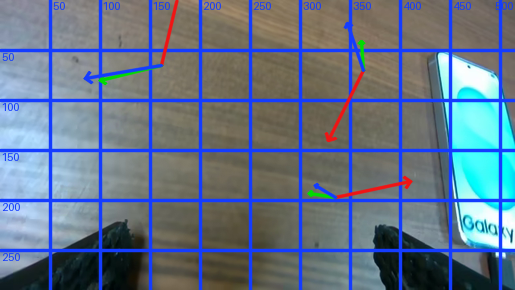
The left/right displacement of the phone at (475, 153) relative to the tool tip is 15.2 cm right.
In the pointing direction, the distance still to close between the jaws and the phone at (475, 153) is 8.9 cm.
